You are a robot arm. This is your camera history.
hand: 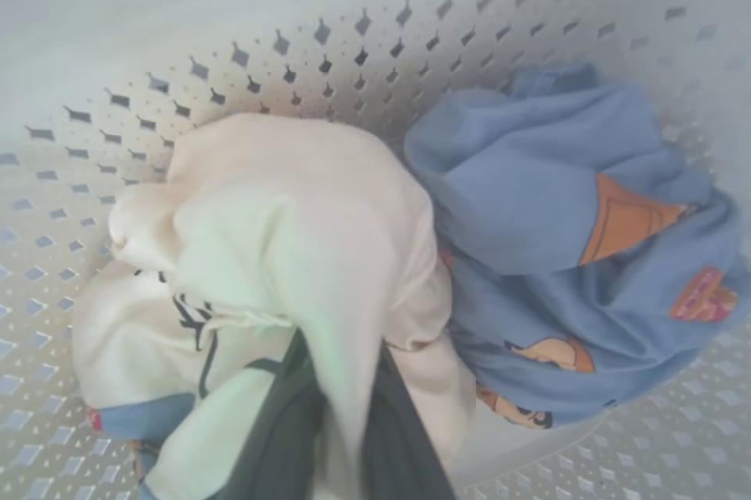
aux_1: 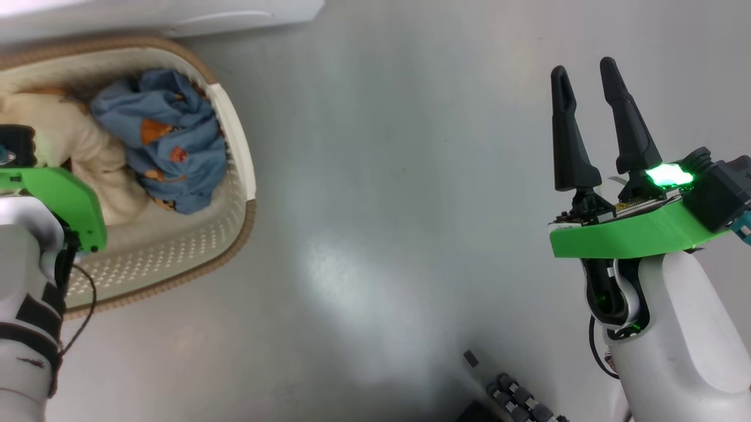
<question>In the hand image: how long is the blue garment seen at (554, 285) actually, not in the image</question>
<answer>0.134m</answer>
